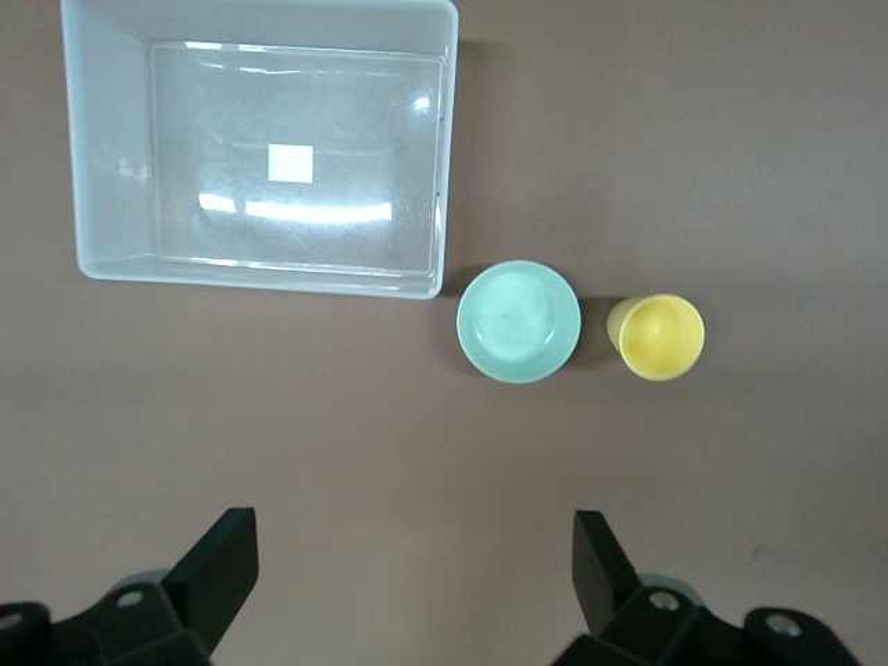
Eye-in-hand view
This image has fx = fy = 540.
1. Quick one: in the image, is the white label right of the cup or left of it?
left
2. Would you say the white label is wider than 2.8 centimeters?
yes
3. with the white label as reference, is the cup up or down in the image
down
